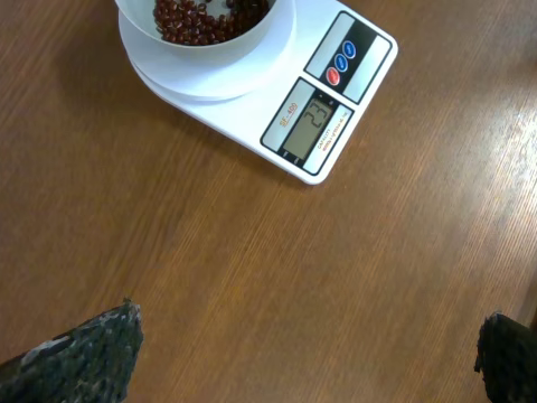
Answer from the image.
The scale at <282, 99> — how much sideways and how much up or down to line up?
(a) right by 2.8 cm, then up by 1.6 cm (b) left by 2.8 cm, then up by 1.6 cm
Answer: (b) left by 2.8 cm, then up by 1.6 cm
distance gripper fingertips→the display at <311, 123>?
(a) 10.7 cm (b) 50.3 cm (c) 23.2 cm
Answer: (c) 23.2 cm
what depth is the scale at
(a) 30.2 cm (b) 50.5 cm (c) 18.1 cm
Answer: (a) 30.2 cm
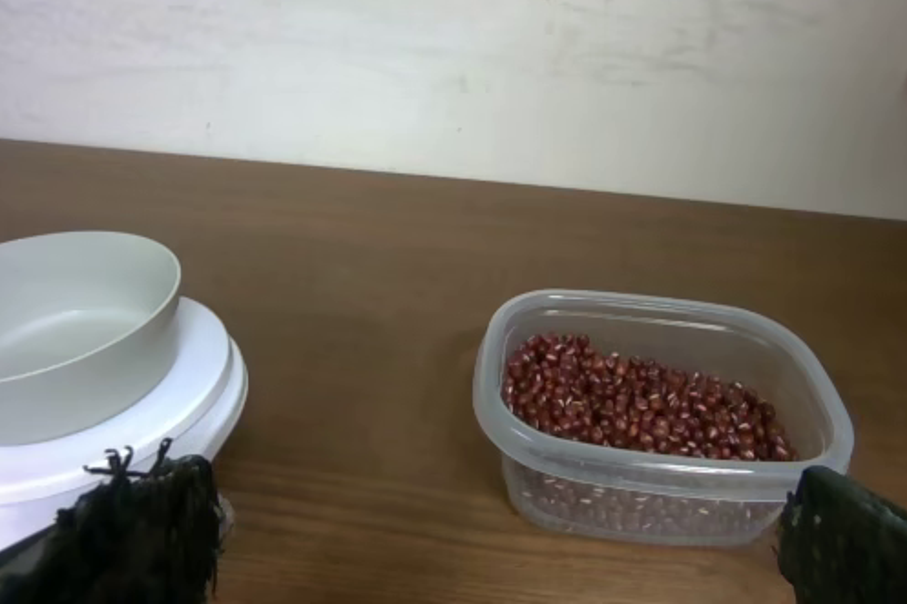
distance gripper fingertips→the bowl at <53, 303>?
(a) 67.8 cm (b) 47.0 cm (c) 32.7 cm (d) 22.7 cm
Answer: (c) 32.7 cm
